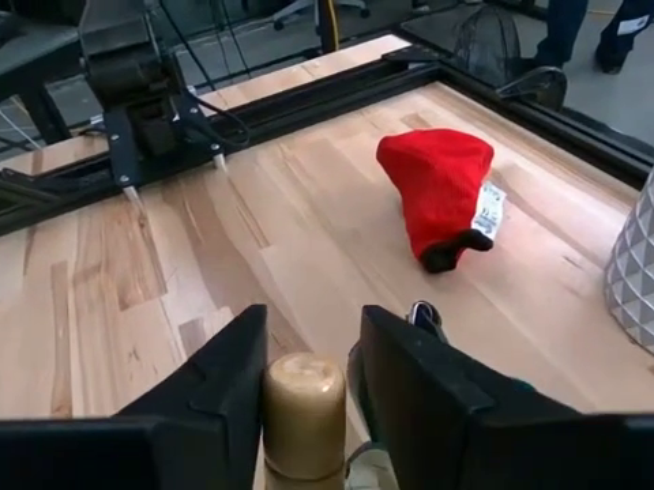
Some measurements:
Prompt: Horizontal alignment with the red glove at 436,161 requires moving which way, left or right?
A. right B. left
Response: A

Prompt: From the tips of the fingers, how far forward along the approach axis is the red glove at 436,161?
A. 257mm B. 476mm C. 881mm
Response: A

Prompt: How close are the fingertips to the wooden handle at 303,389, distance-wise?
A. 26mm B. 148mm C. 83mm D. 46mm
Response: A

